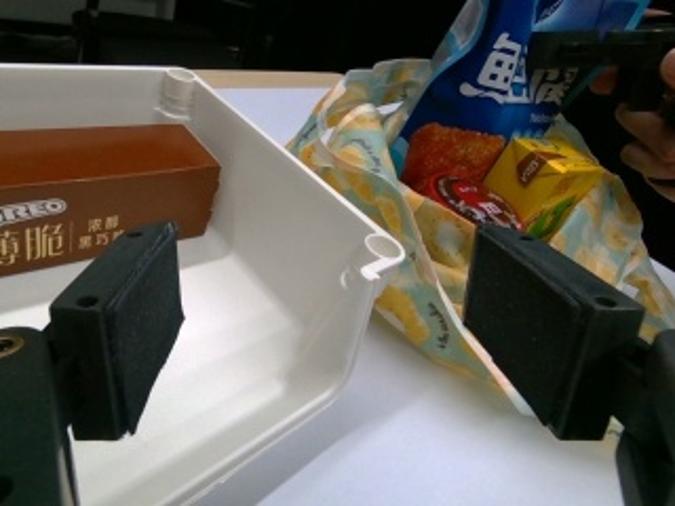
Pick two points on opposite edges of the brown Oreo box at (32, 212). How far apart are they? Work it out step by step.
Physical span ≈ 6.9 cm
Edges: (30, 131), (34, 268)
Apparent span = √((34 - 30)² + (268 - 131)²) = 137 px
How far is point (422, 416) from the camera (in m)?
0.240
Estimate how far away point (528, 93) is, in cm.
30.0
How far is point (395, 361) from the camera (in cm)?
26.3
